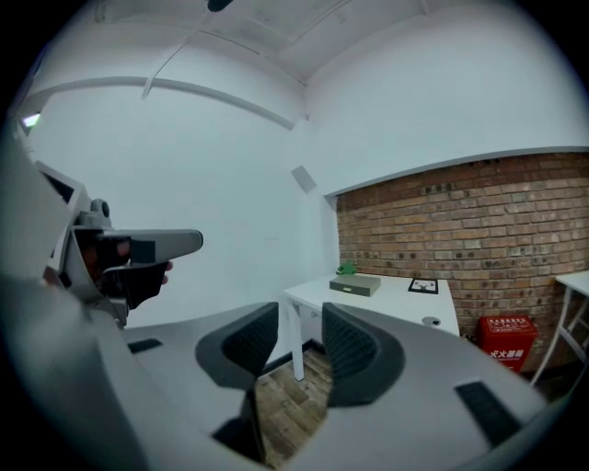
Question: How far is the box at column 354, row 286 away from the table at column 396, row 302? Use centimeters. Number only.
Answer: 21.1

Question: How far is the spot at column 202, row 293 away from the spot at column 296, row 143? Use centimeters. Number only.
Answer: 134.1

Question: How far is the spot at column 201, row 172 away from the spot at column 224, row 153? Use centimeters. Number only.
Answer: 21.4

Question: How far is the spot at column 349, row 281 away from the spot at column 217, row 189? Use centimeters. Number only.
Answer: 95.0

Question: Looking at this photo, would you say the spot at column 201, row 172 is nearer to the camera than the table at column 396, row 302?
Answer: nope

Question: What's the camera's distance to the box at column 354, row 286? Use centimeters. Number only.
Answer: 65.0

